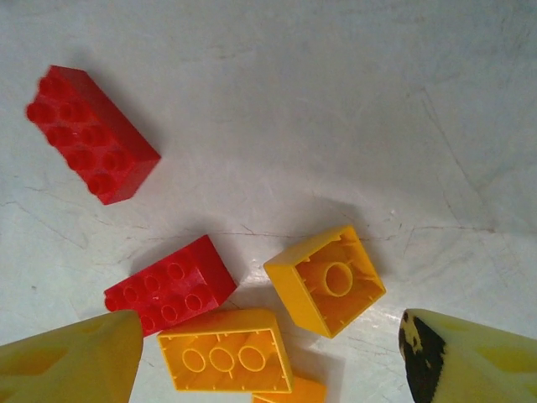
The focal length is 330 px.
Prompt: Distance, please: fingertips to the red lego @ x=99, y=144. Answer in centimetres.
Response: 11.7

Prompt: Is the gap between the fingertips and the orange lego @ x=325, y=279 smaller than 1.9 centimetres? Return a boolean.
Response: false

